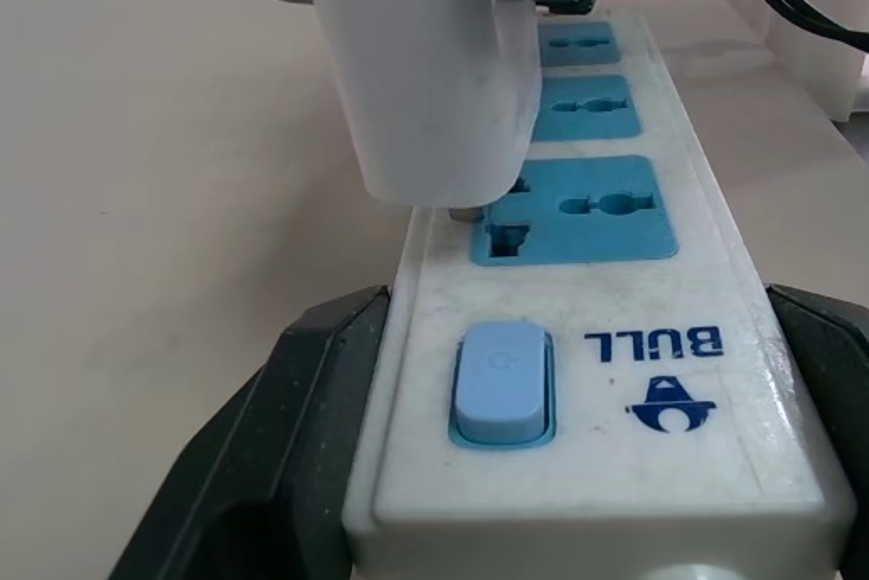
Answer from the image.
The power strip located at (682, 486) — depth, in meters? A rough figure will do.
0.07
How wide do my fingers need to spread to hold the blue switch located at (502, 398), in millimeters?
11
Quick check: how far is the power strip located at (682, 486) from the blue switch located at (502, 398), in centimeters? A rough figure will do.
2
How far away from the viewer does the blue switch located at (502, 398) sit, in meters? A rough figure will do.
0.08
